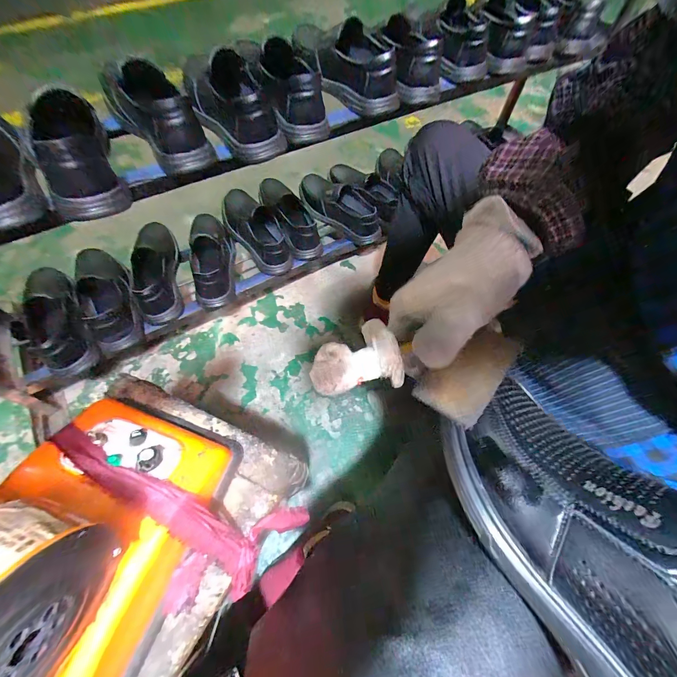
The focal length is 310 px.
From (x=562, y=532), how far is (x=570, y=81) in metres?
0.31

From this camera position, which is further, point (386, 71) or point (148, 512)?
point (386, 71)

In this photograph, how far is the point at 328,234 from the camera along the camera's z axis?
1037 millimetres

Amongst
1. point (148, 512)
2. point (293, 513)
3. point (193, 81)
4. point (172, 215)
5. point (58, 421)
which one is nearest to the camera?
point (148, 512)

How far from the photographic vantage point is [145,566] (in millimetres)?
281

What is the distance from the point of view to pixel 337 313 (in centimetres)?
87.9

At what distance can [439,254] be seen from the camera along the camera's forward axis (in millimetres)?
651

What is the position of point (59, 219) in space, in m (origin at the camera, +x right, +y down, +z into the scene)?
(-0.384, -0.164, 0.432)

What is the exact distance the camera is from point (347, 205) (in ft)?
2.80

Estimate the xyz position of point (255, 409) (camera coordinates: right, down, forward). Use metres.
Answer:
(-0.192, 0.165, 0.729)

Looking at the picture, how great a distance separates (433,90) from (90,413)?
2.601ft

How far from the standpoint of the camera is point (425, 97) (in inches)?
24.74

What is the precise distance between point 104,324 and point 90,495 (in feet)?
1.44

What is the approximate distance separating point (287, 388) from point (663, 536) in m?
0.66

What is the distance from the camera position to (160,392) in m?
0.44

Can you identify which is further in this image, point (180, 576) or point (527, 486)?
point (180, 576)

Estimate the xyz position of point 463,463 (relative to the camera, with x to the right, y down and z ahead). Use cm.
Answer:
(9.0, 8.9, 22.5)

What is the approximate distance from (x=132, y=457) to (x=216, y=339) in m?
0.53

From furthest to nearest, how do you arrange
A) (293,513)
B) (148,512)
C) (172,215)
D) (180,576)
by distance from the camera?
(172,215), (293,513), (180,576), (148,512)

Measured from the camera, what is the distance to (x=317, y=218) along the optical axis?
0.88 metres

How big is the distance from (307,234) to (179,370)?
0.47 metres

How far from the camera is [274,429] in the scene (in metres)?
0.71

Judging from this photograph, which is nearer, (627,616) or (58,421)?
(627,616)
